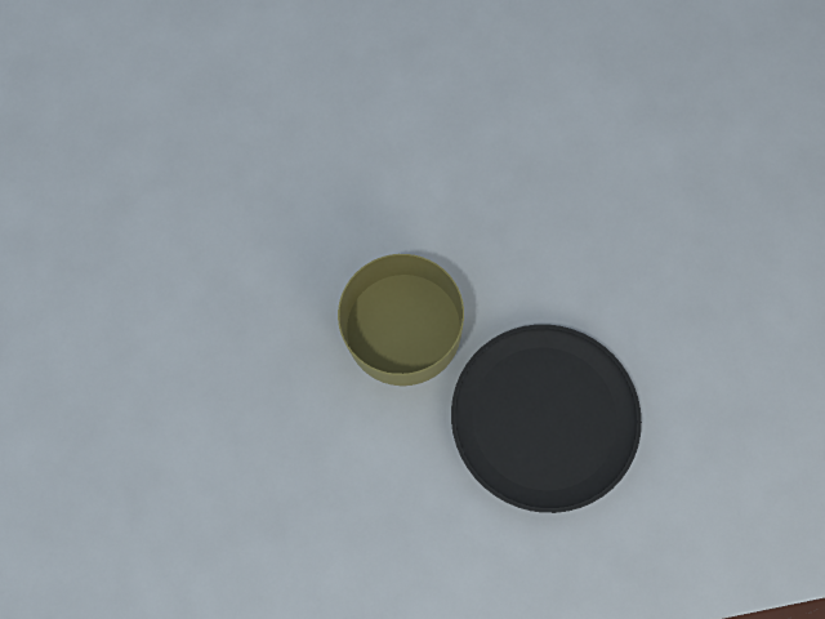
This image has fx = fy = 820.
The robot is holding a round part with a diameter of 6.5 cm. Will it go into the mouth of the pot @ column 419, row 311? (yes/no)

yes

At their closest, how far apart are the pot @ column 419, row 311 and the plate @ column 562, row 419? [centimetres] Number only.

1.3

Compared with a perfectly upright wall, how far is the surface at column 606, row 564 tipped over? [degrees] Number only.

90

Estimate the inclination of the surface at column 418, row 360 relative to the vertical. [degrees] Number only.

90

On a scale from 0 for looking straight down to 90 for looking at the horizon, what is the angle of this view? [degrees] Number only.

17

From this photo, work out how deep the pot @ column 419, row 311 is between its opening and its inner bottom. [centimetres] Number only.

4.6

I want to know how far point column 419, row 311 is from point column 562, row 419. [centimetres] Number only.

14.9

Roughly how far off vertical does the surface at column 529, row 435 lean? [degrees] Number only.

90

